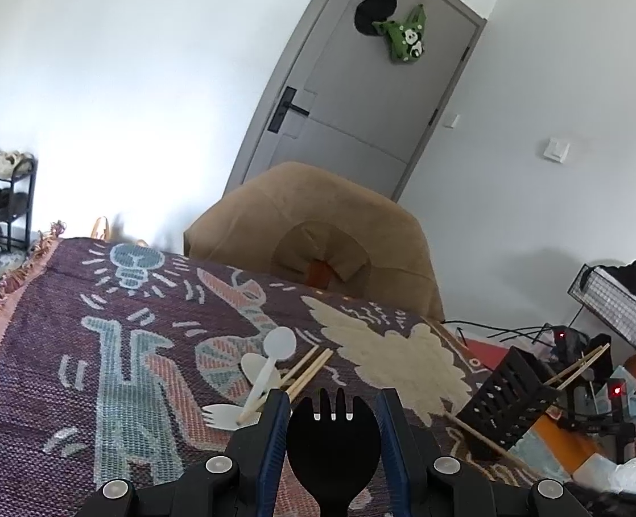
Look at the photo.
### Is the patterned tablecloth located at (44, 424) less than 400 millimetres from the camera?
Yes.

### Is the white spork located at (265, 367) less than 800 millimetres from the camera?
Yes.

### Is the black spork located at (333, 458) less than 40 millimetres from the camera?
No.

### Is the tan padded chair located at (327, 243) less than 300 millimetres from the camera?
No.

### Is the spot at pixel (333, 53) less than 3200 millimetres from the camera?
Yes.

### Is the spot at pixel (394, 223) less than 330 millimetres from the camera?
No.

